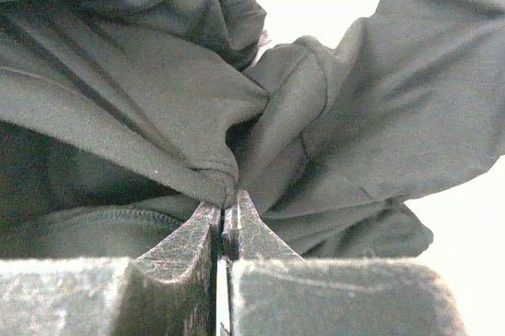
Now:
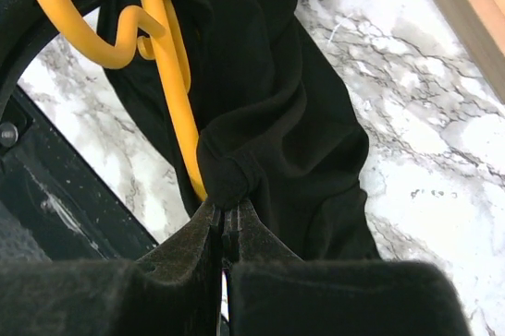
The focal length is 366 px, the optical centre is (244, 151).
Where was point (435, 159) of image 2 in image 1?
out of view
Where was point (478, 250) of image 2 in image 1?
out of view
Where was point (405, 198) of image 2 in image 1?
out of view
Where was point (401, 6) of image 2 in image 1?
out of view
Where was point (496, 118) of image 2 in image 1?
out of view
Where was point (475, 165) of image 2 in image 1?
out of view
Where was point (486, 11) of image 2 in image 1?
out of view
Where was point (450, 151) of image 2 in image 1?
out of view
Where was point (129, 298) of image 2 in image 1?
on the gripper
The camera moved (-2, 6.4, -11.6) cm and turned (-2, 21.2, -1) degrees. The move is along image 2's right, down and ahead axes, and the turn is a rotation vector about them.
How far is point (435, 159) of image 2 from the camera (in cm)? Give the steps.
Match in image 1: out of view, so can't triangulate
Depth by eye ≈ 35.4 cm
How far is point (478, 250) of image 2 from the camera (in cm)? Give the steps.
Match in image 1: out of view, so can't triangulate
Depth by eye ≈ 35.2 cm
